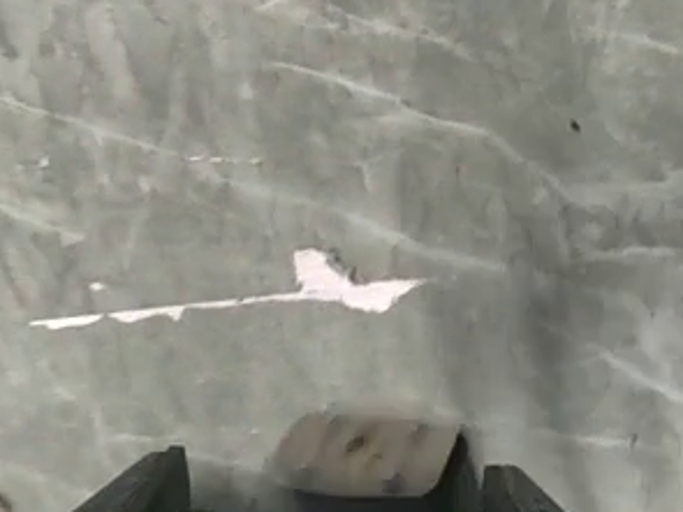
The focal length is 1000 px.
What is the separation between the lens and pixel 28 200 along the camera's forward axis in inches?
10.99

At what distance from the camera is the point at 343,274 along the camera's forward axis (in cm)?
24.2

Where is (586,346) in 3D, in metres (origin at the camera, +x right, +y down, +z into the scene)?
(0.055, 0.020, 0.220)

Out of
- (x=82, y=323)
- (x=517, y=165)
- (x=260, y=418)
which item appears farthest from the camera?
(x=82, y=323)

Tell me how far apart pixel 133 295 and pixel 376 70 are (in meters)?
0.088

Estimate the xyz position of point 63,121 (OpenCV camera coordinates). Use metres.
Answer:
(-0.073, -0.035, 0.273)

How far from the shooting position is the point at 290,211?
24.7 centimetres

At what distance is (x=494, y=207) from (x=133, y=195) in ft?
0.317

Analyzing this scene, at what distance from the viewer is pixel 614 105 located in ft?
0.706

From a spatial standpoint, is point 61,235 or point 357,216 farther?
point 61,235

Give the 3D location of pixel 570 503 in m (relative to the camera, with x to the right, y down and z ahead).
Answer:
(0.053, 0.057, 0.223)

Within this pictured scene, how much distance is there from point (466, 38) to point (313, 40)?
37 mm

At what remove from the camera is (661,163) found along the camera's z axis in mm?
212

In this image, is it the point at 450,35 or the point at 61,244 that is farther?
the point at 61,244

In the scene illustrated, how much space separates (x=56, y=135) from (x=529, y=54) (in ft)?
0.421

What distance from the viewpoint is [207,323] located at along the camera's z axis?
0.259 meters

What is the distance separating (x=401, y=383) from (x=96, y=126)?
106mm

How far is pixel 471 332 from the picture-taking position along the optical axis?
230mm

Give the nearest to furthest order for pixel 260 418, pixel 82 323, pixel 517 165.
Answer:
1. pixel 517 165
2. pixel 260 418
3. pixel 82 323

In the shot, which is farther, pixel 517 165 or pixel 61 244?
pixel 61 244

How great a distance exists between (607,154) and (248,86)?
8.8 cm

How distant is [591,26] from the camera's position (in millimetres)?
217

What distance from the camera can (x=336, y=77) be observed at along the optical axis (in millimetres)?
241
